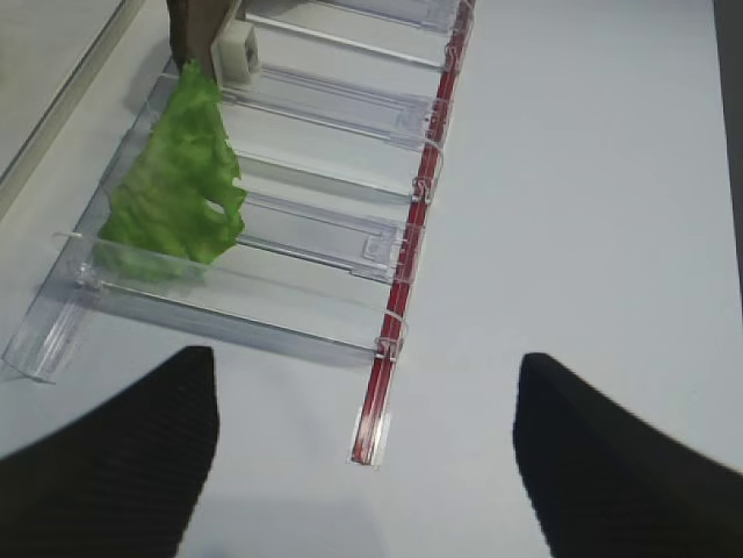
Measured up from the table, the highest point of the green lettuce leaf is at 4 inches.
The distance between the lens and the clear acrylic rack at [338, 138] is 15 inches.
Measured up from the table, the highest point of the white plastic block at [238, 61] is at 2 inches.
